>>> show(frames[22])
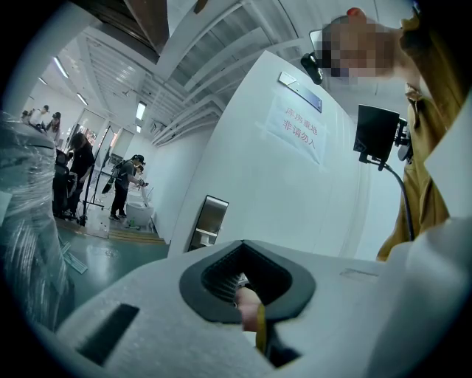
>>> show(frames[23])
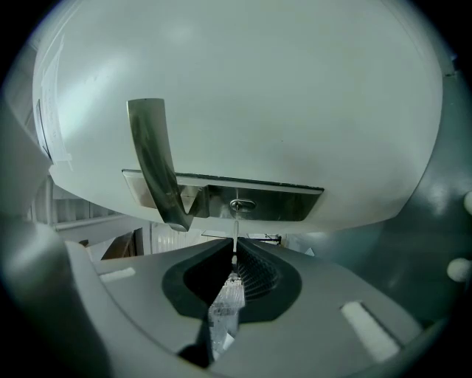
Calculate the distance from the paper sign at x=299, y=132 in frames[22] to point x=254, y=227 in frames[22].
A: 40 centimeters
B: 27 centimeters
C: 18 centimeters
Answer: A: 40 centimeters
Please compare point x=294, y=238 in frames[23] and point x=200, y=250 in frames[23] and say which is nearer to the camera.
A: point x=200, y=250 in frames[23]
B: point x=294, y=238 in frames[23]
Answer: A: point x=200, y=250 in frames[23]
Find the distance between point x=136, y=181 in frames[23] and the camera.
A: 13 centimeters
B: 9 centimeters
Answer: A: 13 centimeters
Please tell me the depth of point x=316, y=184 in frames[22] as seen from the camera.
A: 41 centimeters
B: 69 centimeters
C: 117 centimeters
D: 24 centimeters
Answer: A: 41 centimeters
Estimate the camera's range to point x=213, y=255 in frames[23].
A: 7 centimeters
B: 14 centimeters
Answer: A: 7 centimeters
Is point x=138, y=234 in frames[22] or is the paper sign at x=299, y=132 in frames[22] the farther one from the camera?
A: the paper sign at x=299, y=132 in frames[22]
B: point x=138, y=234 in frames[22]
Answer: B: point x=138, y=234 in frames[22]
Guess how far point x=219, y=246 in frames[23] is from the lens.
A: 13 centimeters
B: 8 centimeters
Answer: B: 8 centimeters
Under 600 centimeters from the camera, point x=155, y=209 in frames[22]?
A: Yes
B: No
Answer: A: Yes
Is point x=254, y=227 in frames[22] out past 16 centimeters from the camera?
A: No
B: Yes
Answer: B: Yes
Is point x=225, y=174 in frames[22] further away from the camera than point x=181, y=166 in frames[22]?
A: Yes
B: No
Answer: B: No
